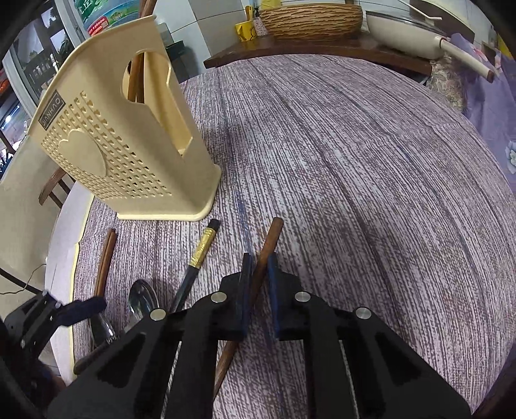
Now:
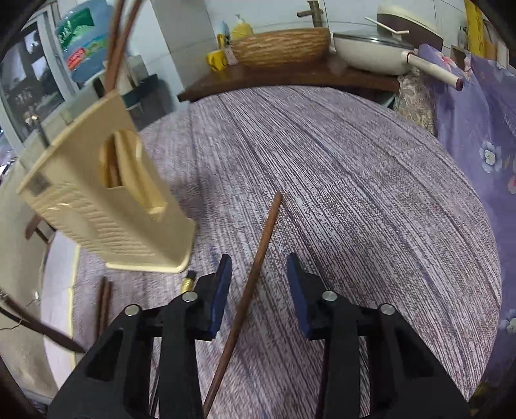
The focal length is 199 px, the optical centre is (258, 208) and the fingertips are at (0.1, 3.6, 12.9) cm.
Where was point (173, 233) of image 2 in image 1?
[196, 173]
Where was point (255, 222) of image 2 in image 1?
[289, 169]
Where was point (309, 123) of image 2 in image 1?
[345, 86]
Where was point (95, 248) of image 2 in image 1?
[106, 193]
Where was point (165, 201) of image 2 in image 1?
[190, 136]
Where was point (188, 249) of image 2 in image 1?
[212, 195]
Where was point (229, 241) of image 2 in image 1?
[259, 188]
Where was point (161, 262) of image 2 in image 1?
[179, 207]
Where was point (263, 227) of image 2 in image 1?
[298, 174]
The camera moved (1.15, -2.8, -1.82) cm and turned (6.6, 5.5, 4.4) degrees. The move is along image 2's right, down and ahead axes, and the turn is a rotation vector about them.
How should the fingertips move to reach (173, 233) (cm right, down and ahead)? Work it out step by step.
Match in image 1: (196, 173)
Lens distortion: too large to triangulate
Depth by eye ≈ 16.0 cm
Right of the camera ≈ -7.4 cm
Down from the camera ≈ 2.2 cm
From the fingertips = (right, down, depth) − fingertips = (-7.4, 2.2, 16.0) − (0.1, 3.6, 12.9) = (-7.5, -1.4, 3.1) cm
Between the fingers? no
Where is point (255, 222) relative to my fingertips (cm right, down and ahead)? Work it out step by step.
Match in image 1: (289, 169)
Lens distortion: small
Corrected for the turn = (289, 169) rotated by (-6.6, -5.5, -4.4) degrees = (267, 191)
Shift in y = 191 − 222 = -31 px
Pixels from centre = 191 − 208 = -17 px
Depth = (focal length × move down − pixels from centre × move ahead) ÷ shift = (199 × (-2.8) − (-17) × (-1.82)) ÷ (-31) = (-557.2 − 30.94) ÷ (-31) = -588.14 ÷ (-31) = 19.0 cm
Right of the camera = (x − centre x) × depth ÷ focal length = (255 − 258) × 19.0 ÷ 199 = -0.3 cm
Down from the camera = (y − centre y) × depth ÷ focal length = (222 − 208) × 19.0 ÷ 199 = 1.3 cm
From the fingertips = (right, down, depth) − fingertips = (-0.3, 1.3, 19.0) − (0.1, 3.6, 12.9) = (-0.4, -2.3, 6.1) cm
Between the fingers? no
